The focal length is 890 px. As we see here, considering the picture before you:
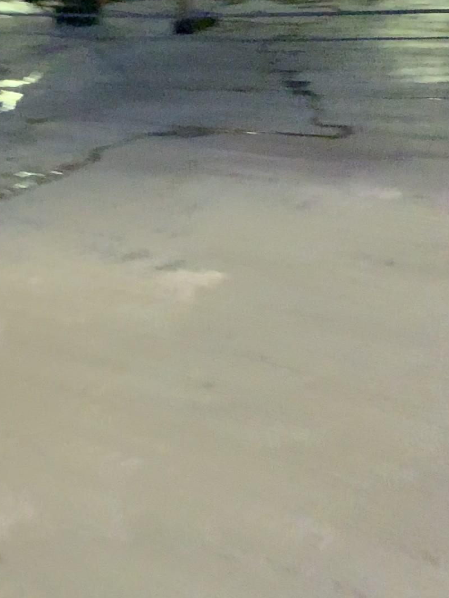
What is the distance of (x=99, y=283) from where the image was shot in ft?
11.6

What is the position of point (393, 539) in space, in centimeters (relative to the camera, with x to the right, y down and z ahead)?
(38, 54, 210)

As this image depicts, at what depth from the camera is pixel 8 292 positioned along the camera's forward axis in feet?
11.5

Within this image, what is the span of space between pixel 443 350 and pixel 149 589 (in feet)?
4.43

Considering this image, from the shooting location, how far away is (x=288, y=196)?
14.5 feet

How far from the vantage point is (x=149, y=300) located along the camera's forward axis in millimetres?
3363

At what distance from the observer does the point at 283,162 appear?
4955 millimetres

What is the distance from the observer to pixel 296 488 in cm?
228

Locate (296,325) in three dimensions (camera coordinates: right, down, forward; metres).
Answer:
(0.25, 0.09, 3.12)

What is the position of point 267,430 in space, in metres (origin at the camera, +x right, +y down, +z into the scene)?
(0.12, 0.36, 2.53)

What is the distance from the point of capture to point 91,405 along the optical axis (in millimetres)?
2689

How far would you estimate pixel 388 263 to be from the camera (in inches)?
142

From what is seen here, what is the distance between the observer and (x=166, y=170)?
4926mm
